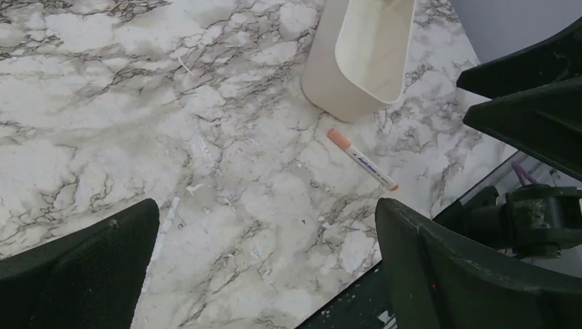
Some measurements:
camera to the white-and-red pen-like stick seen at column 362, row 159 distance pls
Answer in millimetres. Roughly is fine. Answer in JSON.
=> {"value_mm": 483}
Say which is more distant from the camera: the spot at column 108, row 204 or the white tray seen at column 356, row 52. Answer in JSON.
=> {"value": "white tray seen at column 356, row 52"}
Let me check the distance from the white-and-red pen-like stick seen at column 362, row 159 to the white tray seen at column 356, row 52. Answer in millimetres. Roughly is fine. Answer in JSON.
=> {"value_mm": 166}
What's the camera's distance to the spot at column 467, row 122, in millimetres? Roughly is fine. Answer in JSON.
=> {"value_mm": 232}
What's the z-distance of the spot at column 145, row 141 from the camera, in millimetres? Roughly is fine. Answer in JSON.
=> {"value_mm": 356}
